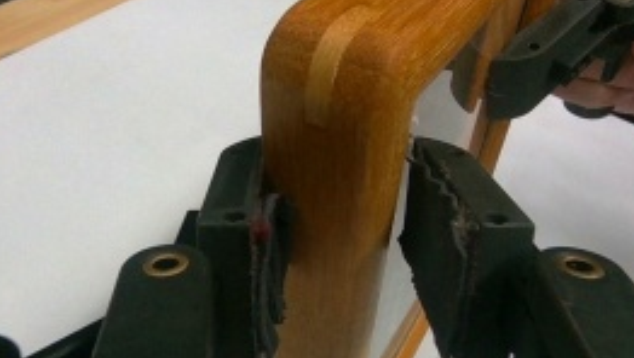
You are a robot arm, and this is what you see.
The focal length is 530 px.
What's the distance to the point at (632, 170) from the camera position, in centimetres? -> 42.7 centimetres or so.
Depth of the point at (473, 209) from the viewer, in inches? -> About 3.0 inches from the camera.
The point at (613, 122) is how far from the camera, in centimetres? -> It's 47.2 centimetres away.
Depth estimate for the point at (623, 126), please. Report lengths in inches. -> That's 18.4 inches.
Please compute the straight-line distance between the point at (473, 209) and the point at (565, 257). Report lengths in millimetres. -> My estimate is 13 millimetres.
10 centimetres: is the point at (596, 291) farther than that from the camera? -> No.
